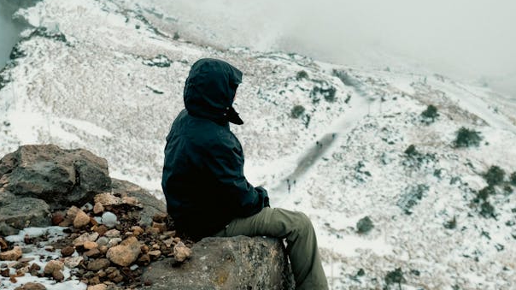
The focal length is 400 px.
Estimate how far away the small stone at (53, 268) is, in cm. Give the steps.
Edges: (43, 268), (63, 268)
Actual size: about 20.4 cm
Size in the image = 63 - 43 = 20 px
Distance = focal length * actual size / size in the image = 400 * 20.4 / 20 = 408.0 cm
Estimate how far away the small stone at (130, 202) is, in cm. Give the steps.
Edges: (122, 198), (142, 204)
Actual size: about 32.6 cm
Size in the image = sqrt((142 - 122)^2 + (204 - 198)^2) = 21 px
Distance = focal length * actual size / size in the image = 400 * 32.6 / 21 = 621.0 cm
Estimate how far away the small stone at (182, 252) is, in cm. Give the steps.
Edges: (181, 241), (181, 262)
Actual size: about 23.0 cm
Size in the image = 262 - 241 = 21 px
Distance = focal length * actual size / size in the image = 400 * 23.0 / 21 = 438.1 cm
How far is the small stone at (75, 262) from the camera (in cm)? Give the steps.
Edges: (64, 264), (84, 259)
Actual size: about 22.7 cm
Size in the image = sqrt((84 - 64)^2 + (264 - 259)^2) = 21 px
Distance = focal length * actual size / size in the image = 400 * 22.7 / 21 = 432.4 cm
